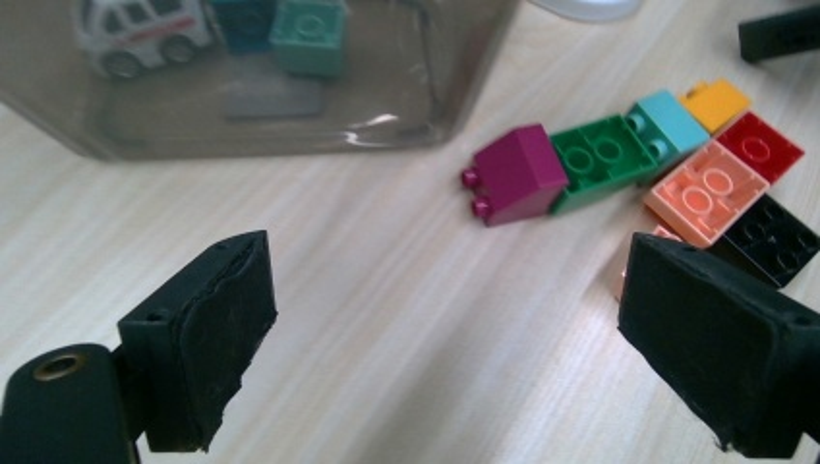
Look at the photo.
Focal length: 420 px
Checking: how far is the magenta brick from my camera right now in mm? Just the number.

178

Would you mind estimating how wide the magenta brick is in mm? Just the number.

42

